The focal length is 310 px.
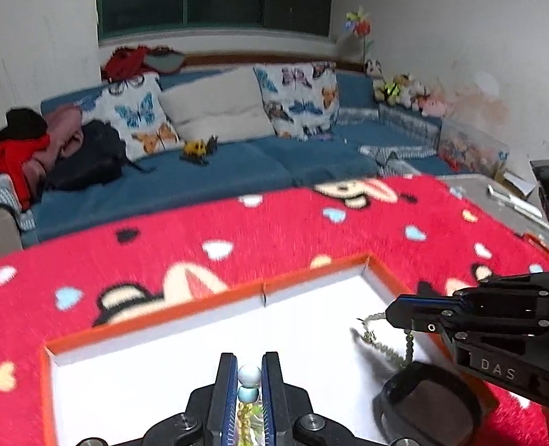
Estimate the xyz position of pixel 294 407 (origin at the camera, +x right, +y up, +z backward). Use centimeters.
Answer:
(0.7, -5.5, -8.1)

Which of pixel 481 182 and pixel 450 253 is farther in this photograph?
pixel 481 182

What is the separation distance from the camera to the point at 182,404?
0.177 m

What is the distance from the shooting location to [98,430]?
0.148m

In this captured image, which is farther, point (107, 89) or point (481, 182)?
point (107, 89)

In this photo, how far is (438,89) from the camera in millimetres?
1840

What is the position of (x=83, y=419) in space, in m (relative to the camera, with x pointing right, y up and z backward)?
(-0.132, -0.131, -0.152)

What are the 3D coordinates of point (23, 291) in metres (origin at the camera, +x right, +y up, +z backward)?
(-0.267, -0.060, -0.245)

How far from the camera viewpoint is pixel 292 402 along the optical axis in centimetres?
8.3

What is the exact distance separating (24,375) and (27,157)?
3.780 ft

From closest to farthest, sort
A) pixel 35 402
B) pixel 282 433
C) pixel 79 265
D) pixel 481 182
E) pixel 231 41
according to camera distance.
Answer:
1. pixel 282 433
2. pixel 35 402
3. pixel 79 265
4. pixel 481 182
5. pixel 231 41

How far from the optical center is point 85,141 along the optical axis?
1.145m

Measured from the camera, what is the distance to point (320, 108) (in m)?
1.869

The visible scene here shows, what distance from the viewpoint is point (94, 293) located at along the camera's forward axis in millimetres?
255

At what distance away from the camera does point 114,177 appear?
115.2cm

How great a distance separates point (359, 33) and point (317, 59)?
1.869 ft

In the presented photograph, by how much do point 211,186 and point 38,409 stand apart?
103.9cm

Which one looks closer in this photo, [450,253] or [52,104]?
[450,253]

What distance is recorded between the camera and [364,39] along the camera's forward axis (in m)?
2.264

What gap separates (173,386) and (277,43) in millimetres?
2735

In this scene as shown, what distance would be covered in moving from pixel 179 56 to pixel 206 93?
38.2cm

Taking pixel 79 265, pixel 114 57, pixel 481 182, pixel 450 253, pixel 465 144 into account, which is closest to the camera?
pixel 79 265

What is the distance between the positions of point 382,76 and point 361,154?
3.755 feet
